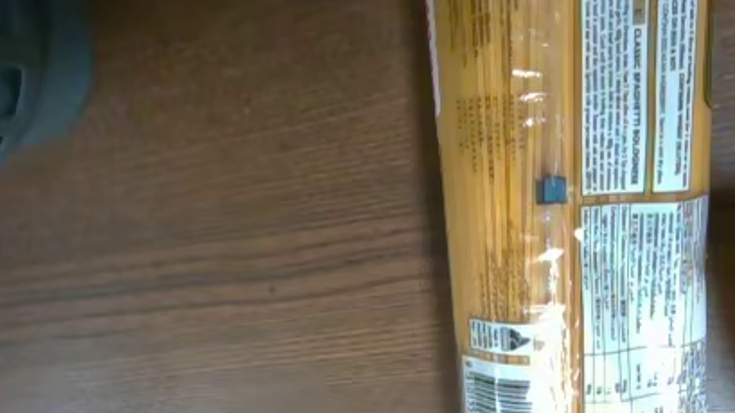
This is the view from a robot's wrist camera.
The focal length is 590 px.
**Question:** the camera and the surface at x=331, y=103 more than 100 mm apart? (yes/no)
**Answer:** yes

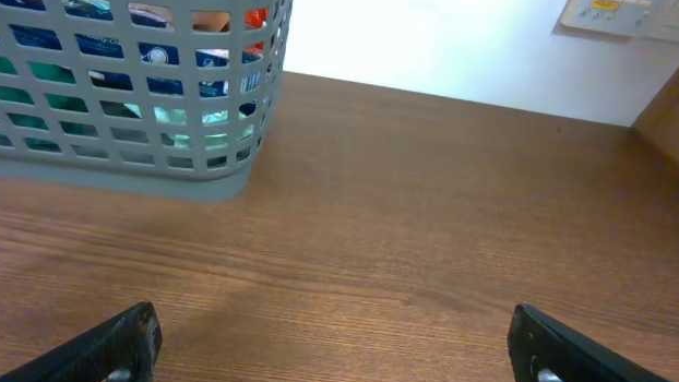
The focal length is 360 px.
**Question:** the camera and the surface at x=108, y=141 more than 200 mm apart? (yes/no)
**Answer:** yes

